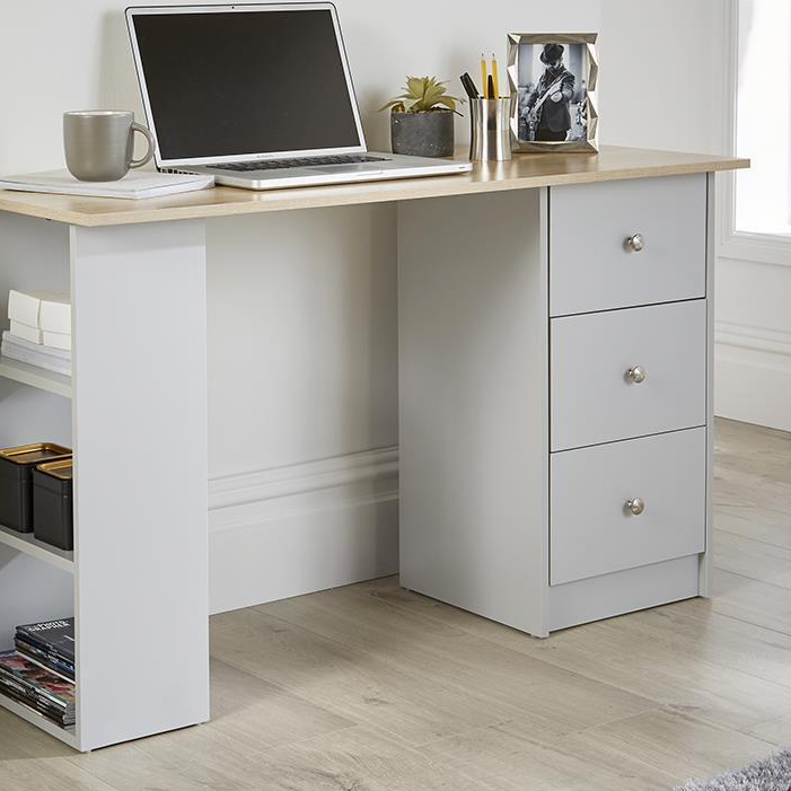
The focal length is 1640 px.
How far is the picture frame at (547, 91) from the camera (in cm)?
306.1
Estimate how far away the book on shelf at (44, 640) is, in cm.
259.0
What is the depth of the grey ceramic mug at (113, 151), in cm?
247.9
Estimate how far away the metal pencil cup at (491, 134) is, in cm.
302.0
